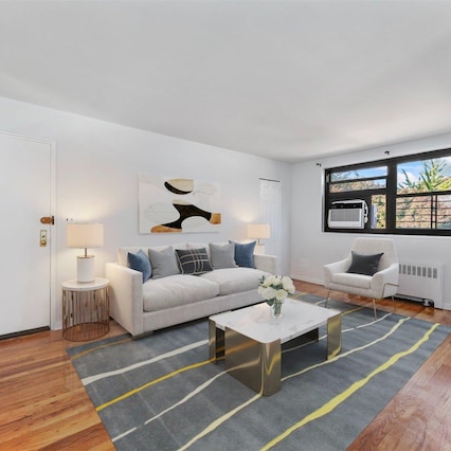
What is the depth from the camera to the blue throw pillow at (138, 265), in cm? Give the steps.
Opposite edges: (131, 251), (143, 283)
Actual size across the view ≈ 37.5 cm
Size in pixels = √((143 - 131)² + (283 - 251)²) = 34 px
Focal length ≈ 290 px
Distance from the camera = focal length · actual size / size in pixels = 290 · 37.5 / 34 = 319.9 cm
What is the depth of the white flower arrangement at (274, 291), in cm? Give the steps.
Opposite edges: (257, 289), (295, 289)
Actual size across the view ≈ 32.1 cm
Size in pixels = 295 - 257 = 38 px
Distance from the camera = focal length · actual size / size in pixels = 290 · 32.1 / 38 = 245.0 cm
